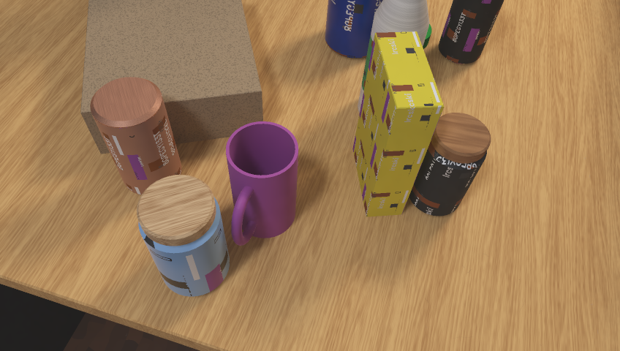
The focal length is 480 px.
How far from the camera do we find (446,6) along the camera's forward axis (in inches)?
30.35

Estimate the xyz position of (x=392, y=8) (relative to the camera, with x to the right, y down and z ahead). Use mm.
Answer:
(85, -171, 493)

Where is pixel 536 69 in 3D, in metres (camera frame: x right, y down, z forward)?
(0.325, -0.152, 0.692)

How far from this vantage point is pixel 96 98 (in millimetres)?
454

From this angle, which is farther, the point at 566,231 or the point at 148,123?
the point at 566,231

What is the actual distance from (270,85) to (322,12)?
179 millimetres

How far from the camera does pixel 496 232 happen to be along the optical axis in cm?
53.2

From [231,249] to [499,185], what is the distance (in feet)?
1.050

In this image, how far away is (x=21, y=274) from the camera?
0.477m

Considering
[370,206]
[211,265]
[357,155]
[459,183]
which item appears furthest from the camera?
[357,155]

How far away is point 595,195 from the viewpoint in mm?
568

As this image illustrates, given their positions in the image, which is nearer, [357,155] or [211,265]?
[211,265]

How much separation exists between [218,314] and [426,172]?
0.249 m

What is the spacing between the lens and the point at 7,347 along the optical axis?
1073mm

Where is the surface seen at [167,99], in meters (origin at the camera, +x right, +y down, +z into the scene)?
(-0.156, -0.082, 0.525)

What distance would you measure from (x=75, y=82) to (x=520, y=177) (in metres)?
0.577

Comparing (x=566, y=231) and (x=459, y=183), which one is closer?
(x=459, y=183)

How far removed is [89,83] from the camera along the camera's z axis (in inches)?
21.01

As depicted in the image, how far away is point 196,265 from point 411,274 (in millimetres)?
220

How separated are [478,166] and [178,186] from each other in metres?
0.282

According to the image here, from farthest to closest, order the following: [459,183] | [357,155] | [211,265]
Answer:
[357,155] > [459,183] > [211,265]

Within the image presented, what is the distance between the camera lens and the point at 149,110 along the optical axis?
0.449 meters

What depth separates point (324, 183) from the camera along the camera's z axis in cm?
55.9
